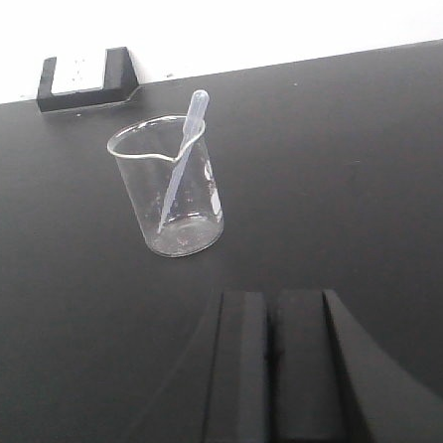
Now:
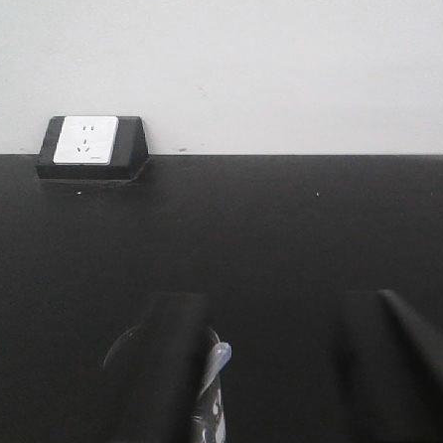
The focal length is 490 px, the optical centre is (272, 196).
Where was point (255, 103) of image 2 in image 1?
[230, 18]
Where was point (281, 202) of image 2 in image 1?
[262, 94]
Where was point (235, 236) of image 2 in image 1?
[222, 119]
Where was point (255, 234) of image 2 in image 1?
[240, 115]
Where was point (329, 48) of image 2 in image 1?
out of view
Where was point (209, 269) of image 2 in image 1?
hidden
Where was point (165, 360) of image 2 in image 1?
on the gripper
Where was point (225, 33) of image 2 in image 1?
out of view
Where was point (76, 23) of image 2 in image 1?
out of view
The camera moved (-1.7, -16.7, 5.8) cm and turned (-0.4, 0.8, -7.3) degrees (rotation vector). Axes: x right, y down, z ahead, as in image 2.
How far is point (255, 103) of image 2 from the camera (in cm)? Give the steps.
Same point in image 1: (230, 18)
Lens distortion: small
Corrected for the turn = (230, 18) rotated by (0.4, -0.8, 7.3) degrees = (246, 10)
Parallax in y = 10 - 103 = -93 px
Pixels from centre = 10 - 196 = -186 px
Depth = (focal length * move down - pixels from centre * move ahead) / parallax = (490 * (-16.7) - (-186) * 5.8) / (-93) = (-8183 - (-1078.8)) / (-93) = -7104.2 / (-93) = 76.4 cm
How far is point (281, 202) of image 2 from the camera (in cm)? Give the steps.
Same point in image 1: (262, 94)
Lens distortion: small
Corrected for the turn = (262, 94) rotated by (0.4, -0.8, 7.3) degrees = (268, 90)
Parallax in y = 90 - 202 = -112 px
Pixels from centre = 90 - 196 = -106 px
Depth = (focal length * move down - pixels from centre * move ahead) / parallax = (490 * (-16.7) - (-106) * 5.8) / (-112) = (-8183 - (-614.8)) / (-112) = -7568.2 / (-112) = 67.6 cm
